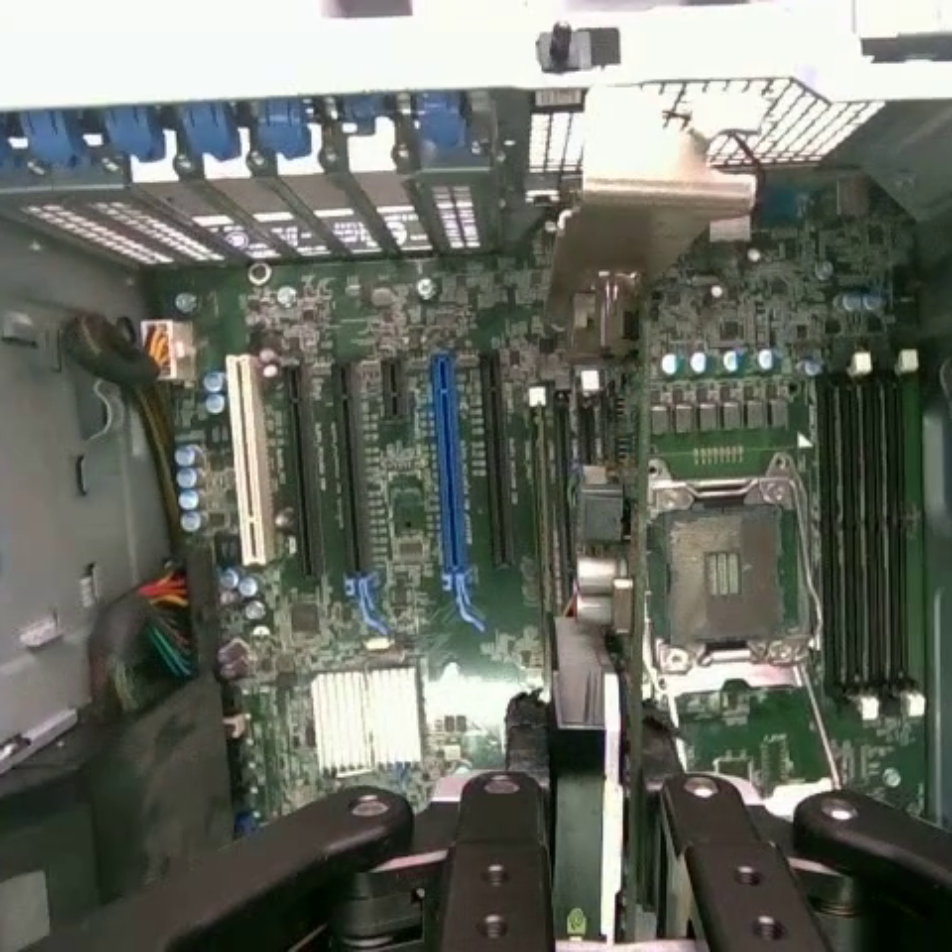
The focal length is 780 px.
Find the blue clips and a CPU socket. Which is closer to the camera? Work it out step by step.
Blue clips: at (215, 133), depth ~ 20.5 cm
CPU socket: at (722, 566), depth ~ 34.1 cm
Comparison: 20.5 < 34.1
Closer to the camera: blue clips
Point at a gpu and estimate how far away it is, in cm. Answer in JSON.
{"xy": [590, 695], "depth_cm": 13.7}
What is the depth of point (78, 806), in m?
0.221
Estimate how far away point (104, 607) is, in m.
0.280
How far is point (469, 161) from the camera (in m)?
0.220
